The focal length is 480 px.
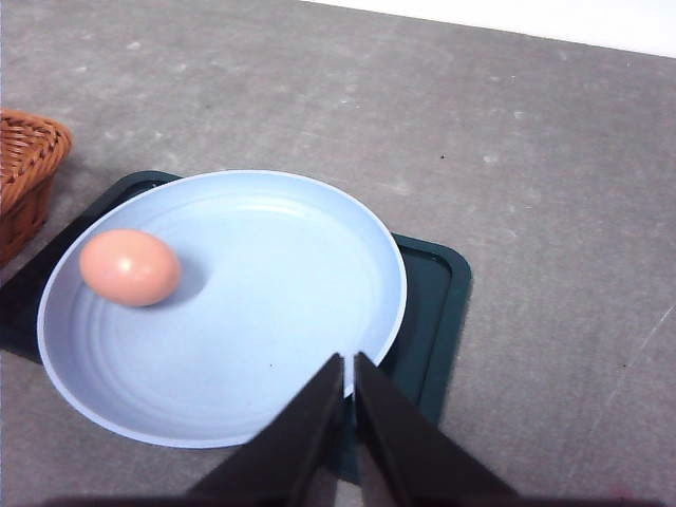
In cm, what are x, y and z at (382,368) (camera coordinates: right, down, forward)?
(2.0, 6.5, 26.6)

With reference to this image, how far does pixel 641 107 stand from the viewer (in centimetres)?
47.6

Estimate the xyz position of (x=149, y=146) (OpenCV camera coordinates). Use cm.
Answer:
(-16.9, -9.1, 41.1)

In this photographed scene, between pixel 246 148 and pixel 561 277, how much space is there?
0.886 ft

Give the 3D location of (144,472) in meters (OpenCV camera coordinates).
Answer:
(-0.097, 0.105, 0.229)

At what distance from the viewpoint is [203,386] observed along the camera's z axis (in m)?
0.252

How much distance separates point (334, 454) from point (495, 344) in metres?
0.215

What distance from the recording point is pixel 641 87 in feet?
1.652

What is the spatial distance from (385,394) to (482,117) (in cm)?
40.8

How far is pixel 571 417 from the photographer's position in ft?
0.832

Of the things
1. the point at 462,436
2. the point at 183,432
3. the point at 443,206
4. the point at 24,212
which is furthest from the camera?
the point at 443,206

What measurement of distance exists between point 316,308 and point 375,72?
1.062 ft

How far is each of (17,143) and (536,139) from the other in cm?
40.9

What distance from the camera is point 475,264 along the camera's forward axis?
1.073 ft

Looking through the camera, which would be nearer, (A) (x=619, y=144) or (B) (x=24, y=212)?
(B) (x=24, y=212)

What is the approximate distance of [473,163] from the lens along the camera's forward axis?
406 millimetres

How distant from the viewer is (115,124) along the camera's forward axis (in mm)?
433

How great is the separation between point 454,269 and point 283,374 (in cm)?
13.0

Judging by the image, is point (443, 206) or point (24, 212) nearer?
point (24, 212)

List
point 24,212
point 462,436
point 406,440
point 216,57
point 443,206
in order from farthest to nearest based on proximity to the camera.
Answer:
point 216,57
point 443,206
point 24,212
point 462,436
point 406,440

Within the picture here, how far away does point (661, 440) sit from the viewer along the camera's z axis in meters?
0.246

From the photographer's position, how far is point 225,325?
279 mm

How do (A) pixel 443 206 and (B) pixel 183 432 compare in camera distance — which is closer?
(B) pixel 183 432
